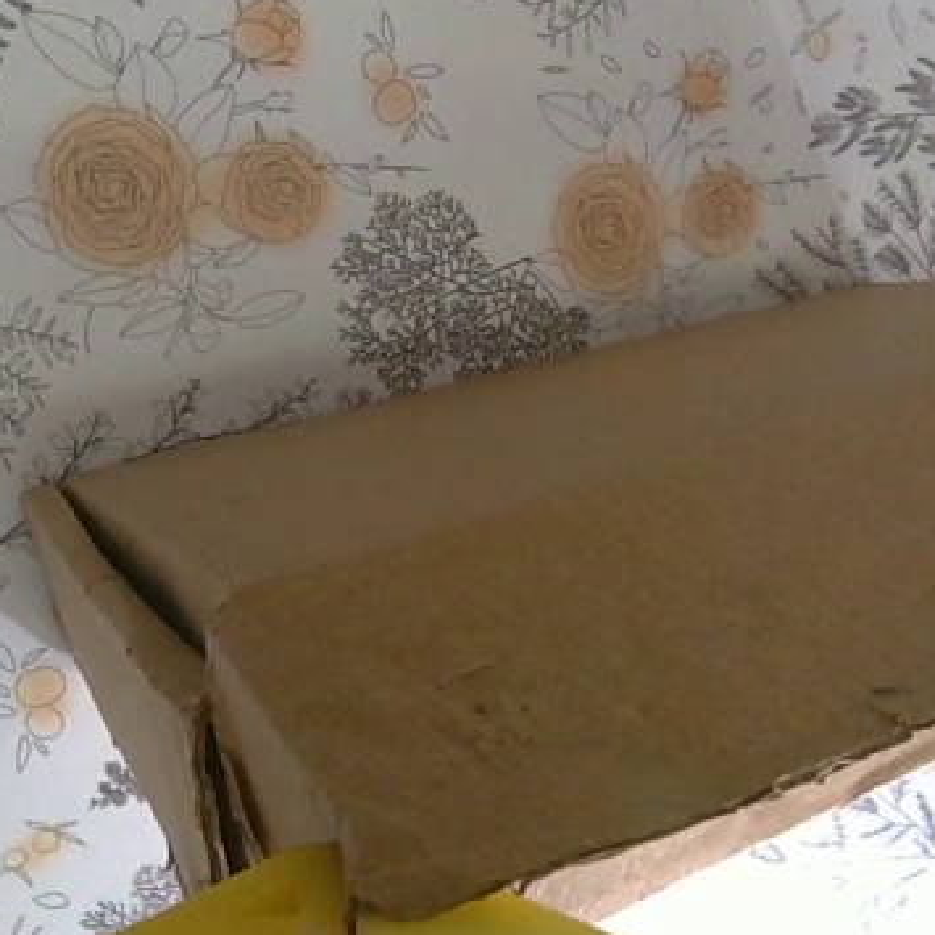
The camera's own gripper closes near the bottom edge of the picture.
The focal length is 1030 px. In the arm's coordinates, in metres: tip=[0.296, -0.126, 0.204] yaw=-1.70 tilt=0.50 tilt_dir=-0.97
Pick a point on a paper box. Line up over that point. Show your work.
Paper box: at (670, 551)
Spot straight below the gripper: (261, 791)
Gap right in the image: about 0.050 m
Gap up in the image: about 0.026 m
Image right, in the arm's axes = (cos(yaw), sin(yaw)) = (cos(-1.70), sin(-1.70)) = (-0.129, -0.992)
Image up, in the arm's axes = (-sin(yaw), cos(yaw)) = (0.992, -0.129)
Move = gap right * image right + gap up * image up = 0.050 * (-0.129, -0.992) + 0.026 * (0.992, -0.129) = (0.019, -0.053) m
New position = tip + move = (0.296, -0.126) + (0.019, -0.053) = (0.315, -0.179) m
Distance to move = sqrt(0.019^2 + (-0.053)^2) = 0.056 m
Lined up already (within 0.02 m)? 0.056 >= 0.02, so no
